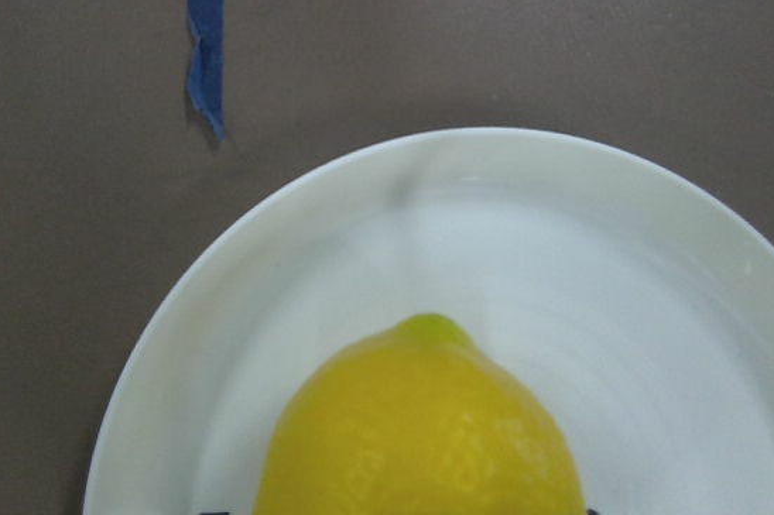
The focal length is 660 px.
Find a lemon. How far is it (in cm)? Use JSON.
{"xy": [410, 423], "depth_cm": 11.0}
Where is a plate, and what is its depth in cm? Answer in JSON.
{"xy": [626, 295], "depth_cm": 16.7}
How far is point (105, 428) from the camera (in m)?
0.142
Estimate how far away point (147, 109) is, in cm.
17.3
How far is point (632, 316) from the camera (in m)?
0.167
